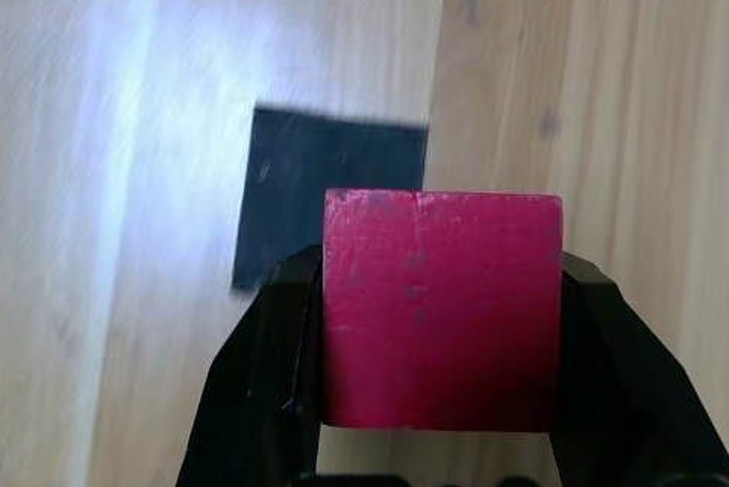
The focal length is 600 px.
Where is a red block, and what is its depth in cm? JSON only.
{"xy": [443, 305], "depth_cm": 9.5}
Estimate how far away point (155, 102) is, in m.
0.165
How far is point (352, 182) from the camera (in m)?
0.167
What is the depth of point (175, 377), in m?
0.163
